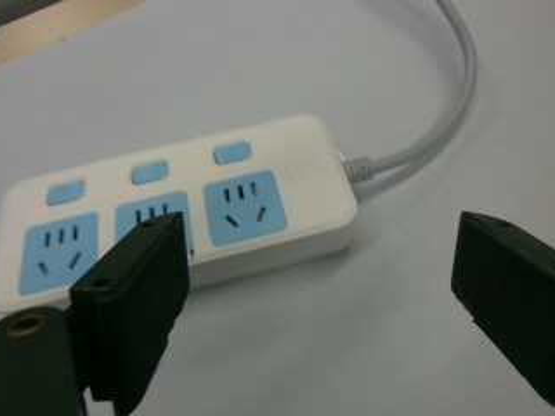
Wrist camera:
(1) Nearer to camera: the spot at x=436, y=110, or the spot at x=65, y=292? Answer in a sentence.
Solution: It's the spot at x=65, y=292.
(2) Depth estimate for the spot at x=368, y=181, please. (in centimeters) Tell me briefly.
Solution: 21.5 cm.
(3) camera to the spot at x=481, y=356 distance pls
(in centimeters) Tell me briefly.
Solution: About 16.4 cm.
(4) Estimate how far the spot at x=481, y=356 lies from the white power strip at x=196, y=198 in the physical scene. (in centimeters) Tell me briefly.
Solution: Roughly 14.8 cm in a straight line.
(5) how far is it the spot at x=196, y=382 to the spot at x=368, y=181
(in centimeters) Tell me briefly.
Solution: Close to 13.7 cm.
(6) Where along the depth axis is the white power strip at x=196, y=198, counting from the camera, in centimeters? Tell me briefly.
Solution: Maybe 17.8 cm.
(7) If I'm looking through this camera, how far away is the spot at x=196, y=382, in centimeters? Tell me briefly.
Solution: Estimated at 16.9 cm.
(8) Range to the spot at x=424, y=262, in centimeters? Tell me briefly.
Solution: 18.9 cm, roughly.
